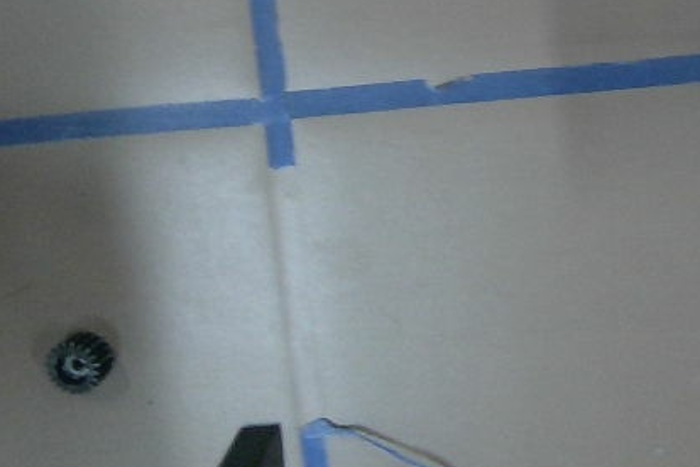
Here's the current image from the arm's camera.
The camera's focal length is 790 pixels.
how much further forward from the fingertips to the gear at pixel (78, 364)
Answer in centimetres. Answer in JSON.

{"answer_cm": 17.0}

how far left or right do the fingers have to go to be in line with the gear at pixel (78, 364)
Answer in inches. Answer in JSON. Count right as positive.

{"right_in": -6.9}

